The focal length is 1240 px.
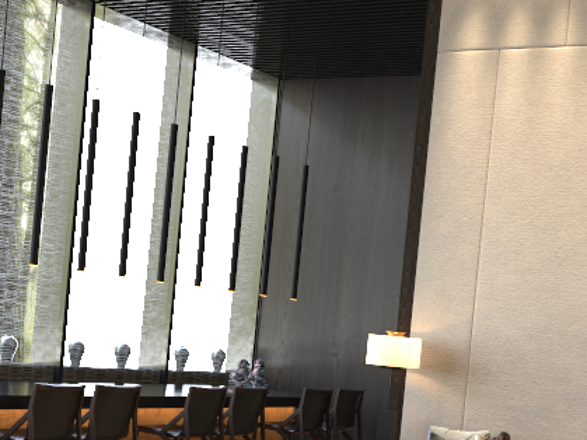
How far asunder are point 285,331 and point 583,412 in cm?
525

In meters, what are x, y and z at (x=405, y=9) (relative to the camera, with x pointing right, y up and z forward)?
(0.89, 1.67, 10.16)

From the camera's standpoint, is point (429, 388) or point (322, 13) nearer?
point (429, 388)

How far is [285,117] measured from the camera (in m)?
13.4

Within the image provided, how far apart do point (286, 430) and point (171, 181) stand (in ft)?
7.67

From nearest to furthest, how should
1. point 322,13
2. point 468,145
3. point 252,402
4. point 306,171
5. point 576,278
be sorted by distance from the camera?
point 576,278 < point 468,145 < point 252,402 < point 322,13 < point 306,171

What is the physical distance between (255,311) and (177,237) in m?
1.62

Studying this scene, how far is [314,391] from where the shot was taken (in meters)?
10.4

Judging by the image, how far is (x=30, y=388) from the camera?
28.9 feet

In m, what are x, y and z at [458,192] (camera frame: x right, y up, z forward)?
(1.17, 0.19, 8.89)

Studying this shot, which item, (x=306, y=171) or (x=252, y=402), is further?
(x=306, y=171)

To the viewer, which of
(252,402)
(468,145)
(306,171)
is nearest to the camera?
(468,145)

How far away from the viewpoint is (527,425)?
8391 mm

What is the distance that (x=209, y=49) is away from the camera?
1231 centimetres

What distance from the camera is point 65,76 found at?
36.0 feet

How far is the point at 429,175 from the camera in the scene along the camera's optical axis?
355 inches

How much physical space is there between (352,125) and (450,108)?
156 inches

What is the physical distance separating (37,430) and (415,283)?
2942mm

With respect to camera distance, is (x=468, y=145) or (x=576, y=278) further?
(x=468, y=145)

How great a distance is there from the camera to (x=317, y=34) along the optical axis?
1129cm

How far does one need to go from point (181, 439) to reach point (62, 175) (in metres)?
2.61

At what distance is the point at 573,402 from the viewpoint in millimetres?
8240

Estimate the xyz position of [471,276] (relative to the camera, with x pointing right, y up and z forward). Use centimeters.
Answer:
(125, -40, 875)
